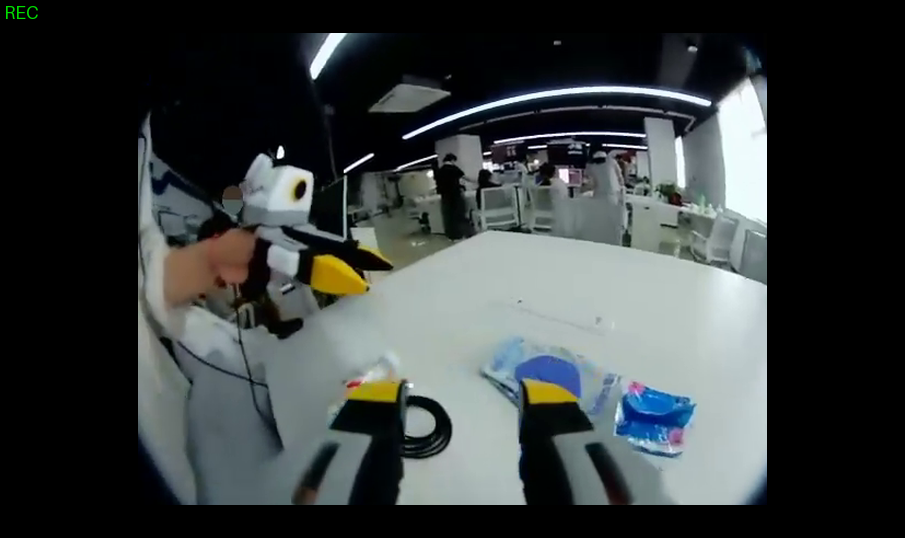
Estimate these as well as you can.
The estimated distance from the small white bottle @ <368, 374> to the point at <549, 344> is 0.33 m.
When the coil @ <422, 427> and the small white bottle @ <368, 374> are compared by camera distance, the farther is the small white bottle.
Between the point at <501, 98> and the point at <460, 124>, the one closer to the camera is the point at <501, 98>.
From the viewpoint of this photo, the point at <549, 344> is 0.39 m away.
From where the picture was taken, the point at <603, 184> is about 2.01 m away.
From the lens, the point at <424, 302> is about 0.62 m away.
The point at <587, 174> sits 2.20 m from the camera.
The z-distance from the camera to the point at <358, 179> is 5.31 m.
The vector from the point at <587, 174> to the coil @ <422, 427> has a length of 2.85 m.
